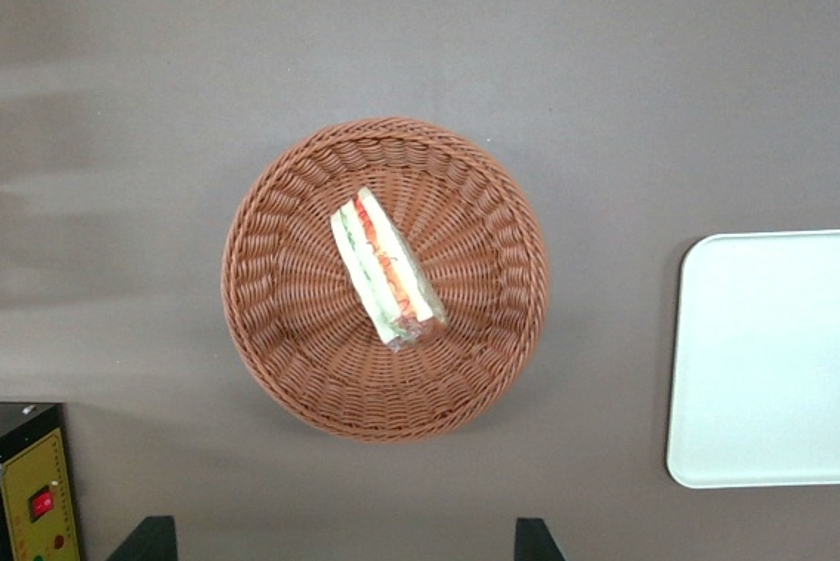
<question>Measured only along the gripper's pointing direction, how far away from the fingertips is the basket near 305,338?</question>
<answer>Still 41.2 cm.</answer>
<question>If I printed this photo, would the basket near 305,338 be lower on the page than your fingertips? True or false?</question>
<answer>False.</answer>
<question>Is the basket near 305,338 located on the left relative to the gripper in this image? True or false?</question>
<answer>true</answer>
